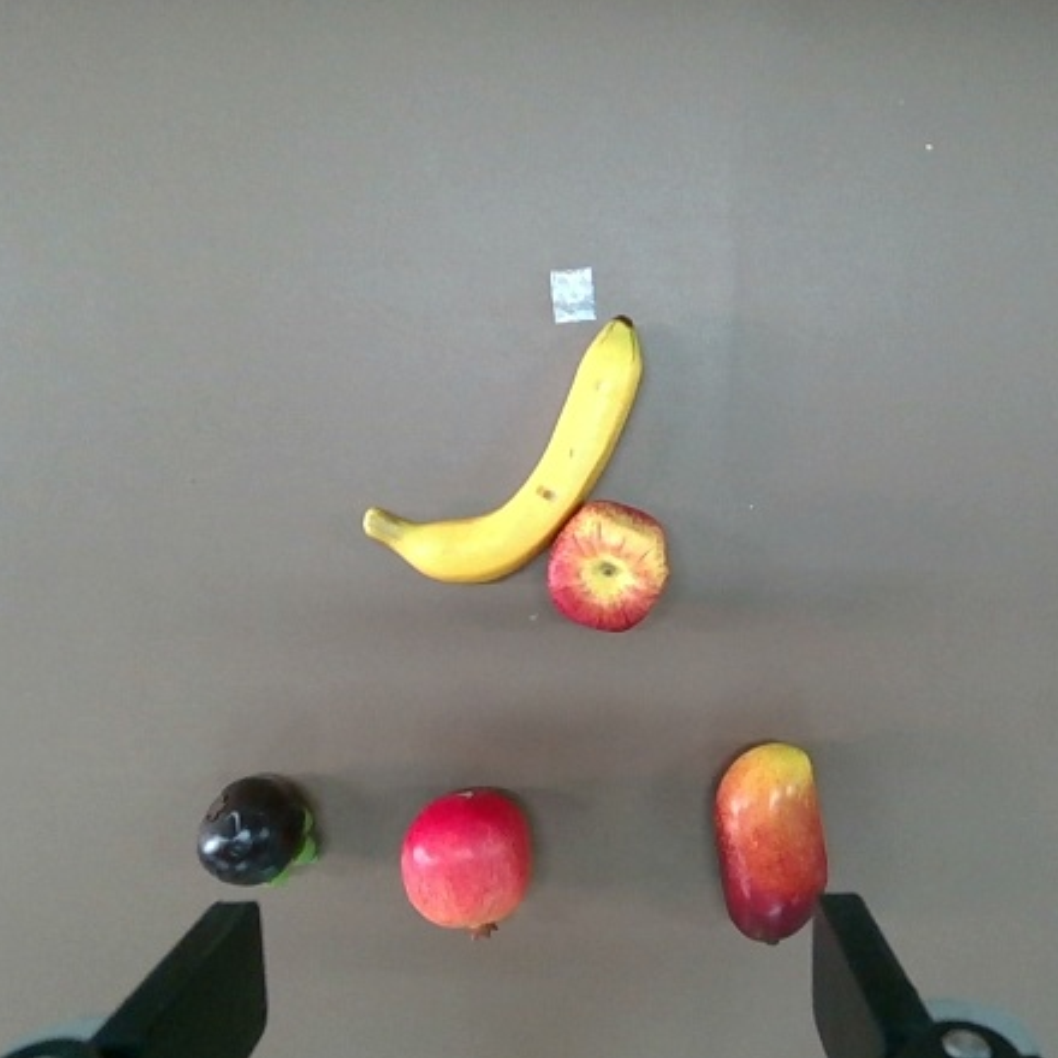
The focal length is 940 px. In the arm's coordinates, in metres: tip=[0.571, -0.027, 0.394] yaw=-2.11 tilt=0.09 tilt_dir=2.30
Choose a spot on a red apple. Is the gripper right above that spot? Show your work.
Red apple: at (609, 568)
Spot straight below the gripper: (601, 572)
Error right in the image ≈ 0.004 m
Error up in the image ≈ 0.003 m
Image right, in the arm's axes = (cos(yaw), sin(yaw)) = (cos(-2.11), sin(-2.11)) = (-0.513, -0.858)
Image up, in the arm's axes = (-sin(yaw), cos(yaw)) = (0.858, -0.513)
Move = error right * image right + error up * image up = 0.004 * (-0.513, -0.858) + 0.003 * (0.858, -0.513) = (0.001, -0.005) m
Target = tip + move = (0.571, -0.027) + (0.001, -0.005) = (0.572, -0.032) m
Distance to move = sqrt(0.001^2 + (-0.005)^2) = 0.005 m
Lined up (within 0.02 m)? 0.005 < 0.02, so yes
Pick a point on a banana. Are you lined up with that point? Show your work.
Banana: at (477, 549)
Spot straight below the gripper: (601, 572)
Error right in the image ≈ -0.070 m
Error up in the image ≈ 0.010 m
Image right, in the arm's axes = (cos(yaw), sin(yaw)) = (cos(-2.11), sin(-2.11)) = (-0.513, -0.858)
Image up, in the arm's axes = (-sin(yaw), cos(yaw)) = (0.858, -0.513)
Move = error right * image right + error up * image up = -0.070 * (-0.513, -0.858) + 0.010 * (0.858, -0.513) = (0.044, 0.055) m
Target = tip + move = (0.571, -0.027) + (0.044, 0.055) = (0.615, 0.028) m
Distance to move = sqrt(0.044^2 + 0.055^2) = 0.070 m
Lined up (within 0.02 m)? 0.070 >= 0.02, so no
